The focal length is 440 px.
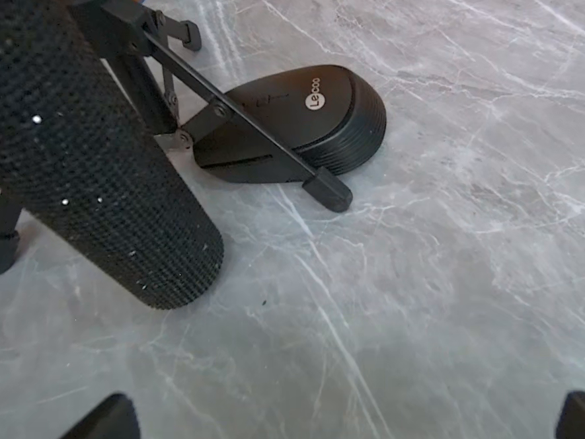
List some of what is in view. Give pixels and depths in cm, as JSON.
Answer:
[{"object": "black mouse", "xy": [314, 119], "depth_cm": 19.9}]

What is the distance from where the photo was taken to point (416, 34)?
0.264 metres

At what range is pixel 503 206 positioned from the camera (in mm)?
186

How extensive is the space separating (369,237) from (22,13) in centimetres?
14.1

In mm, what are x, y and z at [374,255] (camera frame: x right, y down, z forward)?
(36, 14, 189)

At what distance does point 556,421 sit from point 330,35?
0.758 ft

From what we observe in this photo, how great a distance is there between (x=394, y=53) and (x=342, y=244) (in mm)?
128

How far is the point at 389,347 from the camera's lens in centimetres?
16.8

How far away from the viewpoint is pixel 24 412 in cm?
19.1

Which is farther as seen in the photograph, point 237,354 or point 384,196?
point 384,196

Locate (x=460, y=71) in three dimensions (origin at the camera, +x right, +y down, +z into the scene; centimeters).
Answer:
(9.7, -7.9, 23.7)

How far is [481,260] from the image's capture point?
0.579 ft

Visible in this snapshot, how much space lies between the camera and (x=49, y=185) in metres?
0.123

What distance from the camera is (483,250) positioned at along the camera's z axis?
0.179 metres

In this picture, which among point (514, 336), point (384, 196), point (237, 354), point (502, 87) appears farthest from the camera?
point (502, 87)

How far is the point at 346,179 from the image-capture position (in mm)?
214

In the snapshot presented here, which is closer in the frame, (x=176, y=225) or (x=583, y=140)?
(x=176, y=225)

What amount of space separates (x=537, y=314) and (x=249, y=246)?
0.122m
